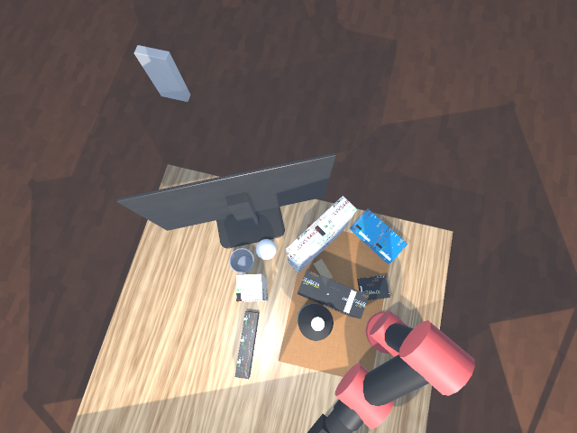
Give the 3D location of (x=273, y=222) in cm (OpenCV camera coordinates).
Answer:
(-5.0, 2.0, 113.7)

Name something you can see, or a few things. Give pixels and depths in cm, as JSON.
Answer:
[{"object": "bottle", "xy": [315, 322], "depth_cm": 76.7}, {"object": "box", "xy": [378, 236], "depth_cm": 108.8}]

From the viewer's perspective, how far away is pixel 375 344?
101.2cm

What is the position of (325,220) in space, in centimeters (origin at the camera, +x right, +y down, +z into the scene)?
(9.4, 1.0, 85.1)

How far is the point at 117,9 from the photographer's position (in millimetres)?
2277

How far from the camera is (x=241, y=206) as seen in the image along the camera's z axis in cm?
89.6

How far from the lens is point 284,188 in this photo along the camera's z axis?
921 millimetres

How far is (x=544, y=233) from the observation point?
1.85 meters

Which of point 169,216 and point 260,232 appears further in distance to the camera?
point 260,232

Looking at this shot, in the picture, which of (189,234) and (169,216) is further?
(189,234)

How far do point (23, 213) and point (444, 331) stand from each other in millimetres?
2395

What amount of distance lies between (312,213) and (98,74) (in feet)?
6.11

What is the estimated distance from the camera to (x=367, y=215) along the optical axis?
110.6 cm

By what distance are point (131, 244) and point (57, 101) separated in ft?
3.50

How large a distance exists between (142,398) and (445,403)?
4.631 ft

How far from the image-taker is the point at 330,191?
1.93 metres

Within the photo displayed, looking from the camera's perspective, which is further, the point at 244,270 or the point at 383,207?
the point at 383,207

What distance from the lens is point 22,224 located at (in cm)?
191.3
